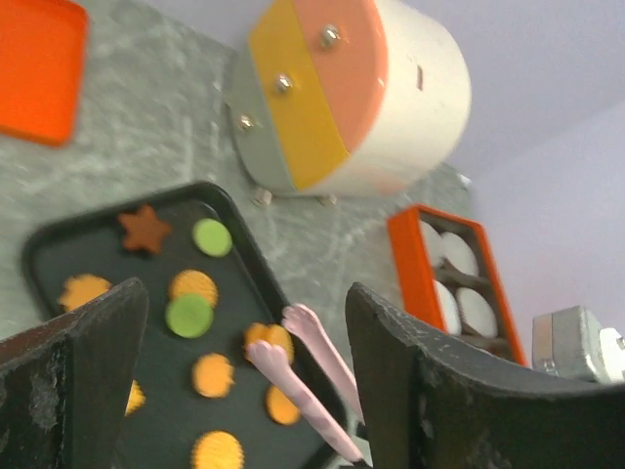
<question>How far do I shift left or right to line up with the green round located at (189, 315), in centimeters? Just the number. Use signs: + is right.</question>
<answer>-6.8</answer>
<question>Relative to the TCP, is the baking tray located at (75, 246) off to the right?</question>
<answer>no</answer>
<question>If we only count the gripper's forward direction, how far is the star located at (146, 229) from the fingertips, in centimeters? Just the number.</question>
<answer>19.8</answer>
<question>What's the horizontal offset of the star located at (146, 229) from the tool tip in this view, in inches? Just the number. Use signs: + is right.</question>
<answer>-4.5</answer>
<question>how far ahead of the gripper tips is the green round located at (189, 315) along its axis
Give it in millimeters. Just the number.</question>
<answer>126</answer>
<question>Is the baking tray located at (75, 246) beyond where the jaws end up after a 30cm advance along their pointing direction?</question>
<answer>no</answer>
